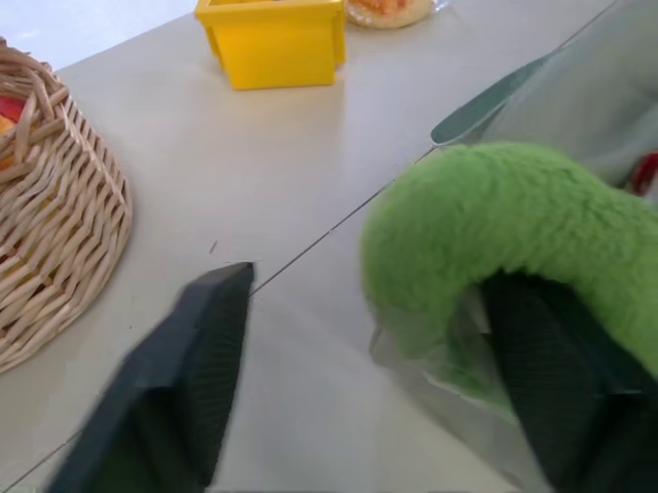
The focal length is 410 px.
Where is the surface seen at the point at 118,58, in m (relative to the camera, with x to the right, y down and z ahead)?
(-0.232, -0.210, 0.443)

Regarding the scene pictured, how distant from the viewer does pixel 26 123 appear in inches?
7.44

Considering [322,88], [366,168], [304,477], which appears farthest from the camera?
[322,88]

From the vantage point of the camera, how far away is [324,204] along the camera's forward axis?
10.99 inches

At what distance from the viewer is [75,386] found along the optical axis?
0.704 feet

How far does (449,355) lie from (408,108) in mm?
287

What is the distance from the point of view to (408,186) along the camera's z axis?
0.248 feet

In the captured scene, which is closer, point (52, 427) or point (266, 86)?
point (52, 427)

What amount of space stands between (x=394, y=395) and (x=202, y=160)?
22.9 centimetres

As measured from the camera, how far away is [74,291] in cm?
22.6

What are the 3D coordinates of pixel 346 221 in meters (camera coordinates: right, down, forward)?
(0.012, -0.018, 0.269)

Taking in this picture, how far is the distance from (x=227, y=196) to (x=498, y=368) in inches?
9.45

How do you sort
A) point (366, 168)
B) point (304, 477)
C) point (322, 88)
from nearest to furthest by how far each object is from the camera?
point (304, 477), point (366, 168), point (322, 88)

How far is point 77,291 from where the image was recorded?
0.226m

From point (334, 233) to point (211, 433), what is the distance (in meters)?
0.197

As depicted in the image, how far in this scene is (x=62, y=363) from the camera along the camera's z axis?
223 millimetres

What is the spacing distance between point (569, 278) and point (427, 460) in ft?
0.445

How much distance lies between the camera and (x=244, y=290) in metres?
0.097

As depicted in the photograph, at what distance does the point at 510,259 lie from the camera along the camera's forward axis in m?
0.075

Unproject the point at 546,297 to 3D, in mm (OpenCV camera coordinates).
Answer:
(40, 9, 74)

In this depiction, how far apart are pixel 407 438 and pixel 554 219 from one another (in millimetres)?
146

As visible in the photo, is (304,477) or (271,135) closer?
(304,477)

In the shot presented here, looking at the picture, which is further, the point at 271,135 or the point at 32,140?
the point at 271,135
